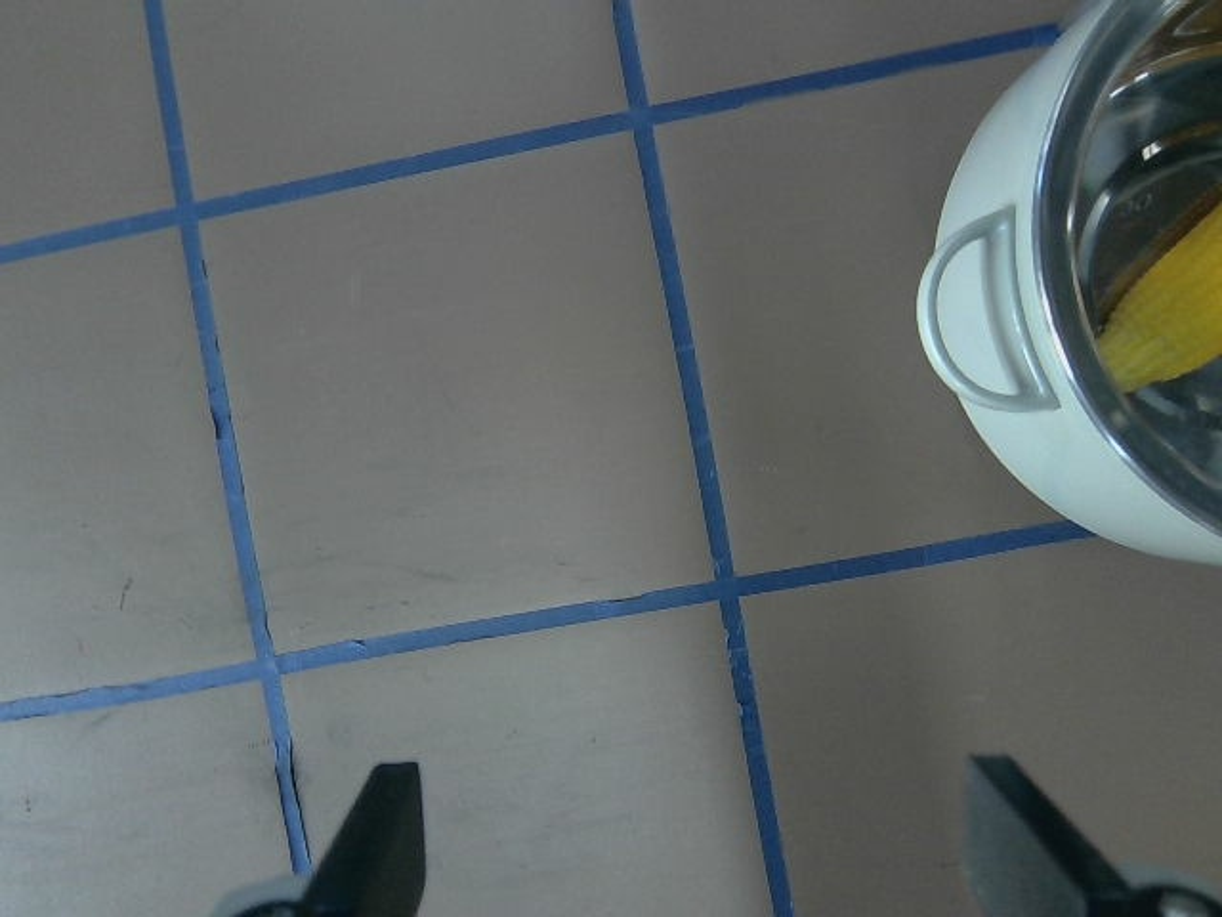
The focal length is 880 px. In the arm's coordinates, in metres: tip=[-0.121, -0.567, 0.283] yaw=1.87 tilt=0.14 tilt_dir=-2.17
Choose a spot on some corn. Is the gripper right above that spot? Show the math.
Corn: at (1159, 335)
Spot straight below the gripper: (689, 577)
Error right in the picture ≈ 0.183 m
Error up in the picture ≈ 0.106 m
Picture right, in the arm's axes = (cos(yaw), sin(yaw)) = (cos(1.87), sin(1.87)) = (-0.295, 0.956)
Picture up, in the arm's axes = (-sin(yaw), cos(yaw)) = (-0.956, -0.295)
Move = error right × picture right + error up × picture up = 0.183 × (-0.295, 0.956) + 0.106 × (-0.956, -0.295) = (-0.155, 0.144) m
New position = tip + move = (-0.121, -0.567) + (-0.155, 0.144) = (-0.276, -0.423) m
Length of the move = √((-0.155)² + 0.144²) = 0.212 m
Lined up (within 0.02 m)? 0.212 ≥ 0.02, so no
